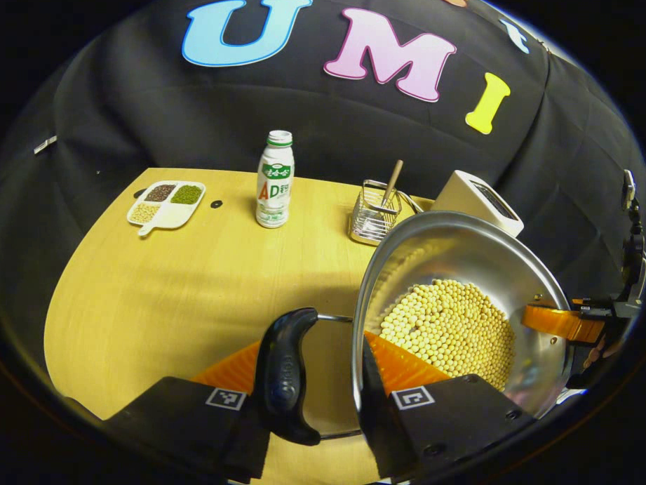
Panning a tight window horizontally from the bottle @ [276, 180] toward the worktop @ [165, 302]: is that a pan to the right or left?

Left

If someone looks at this photo as it is, which side, right or left, should they search for the worktop @ [165, 302]?

Left

